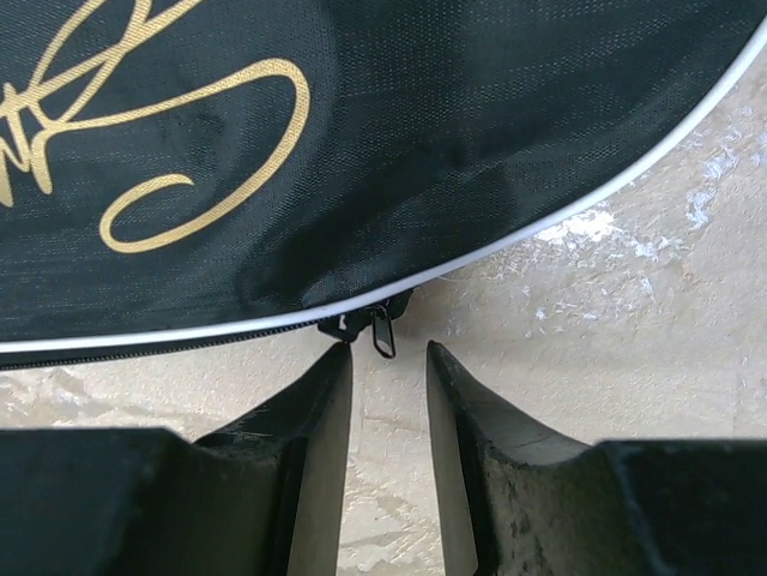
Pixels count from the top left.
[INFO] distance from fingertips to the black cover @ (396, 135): 6.9 cm
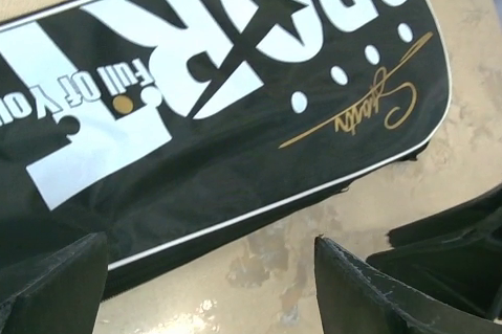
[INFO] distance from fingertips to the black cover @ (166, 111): 12.2 cm
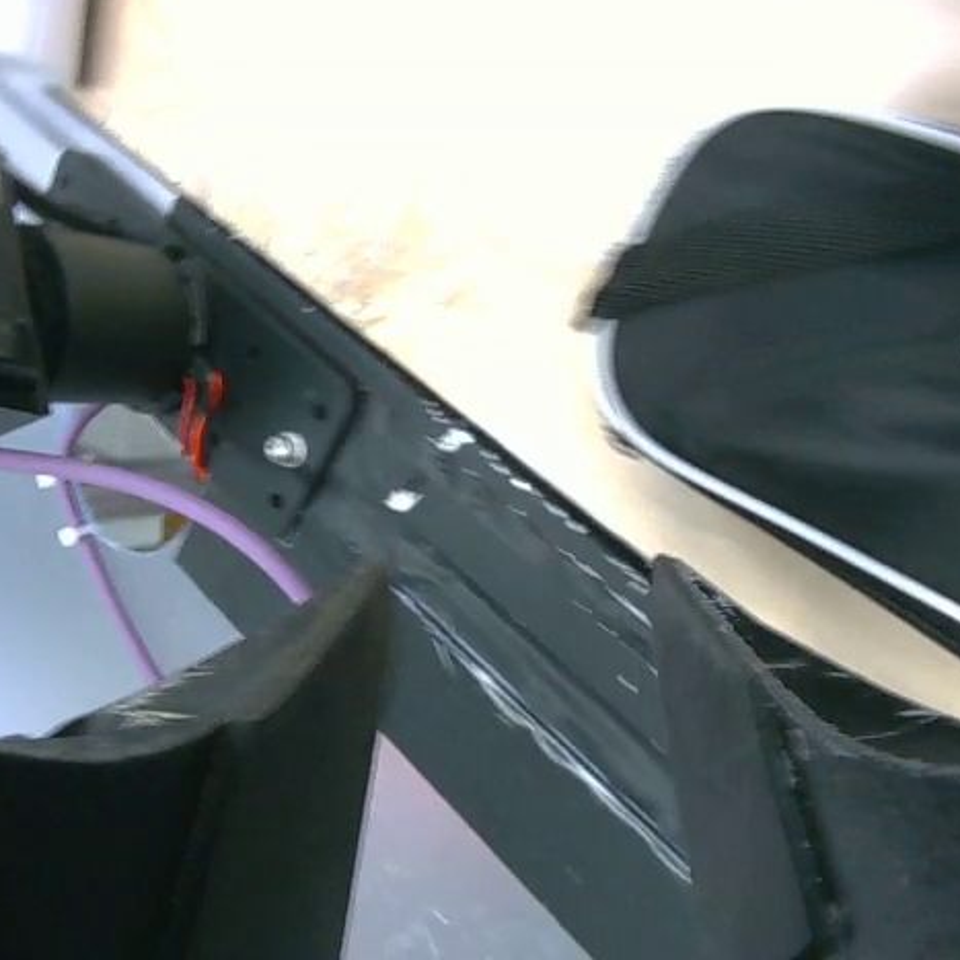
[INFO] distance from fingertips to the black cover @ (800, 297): 10.4 cm
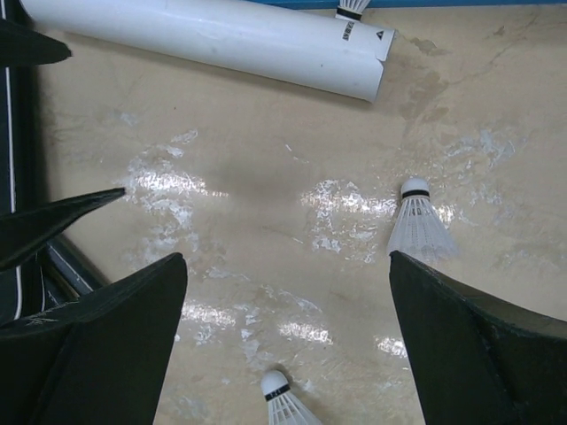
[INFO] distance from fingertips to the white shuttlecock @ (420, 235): 18.8 cm
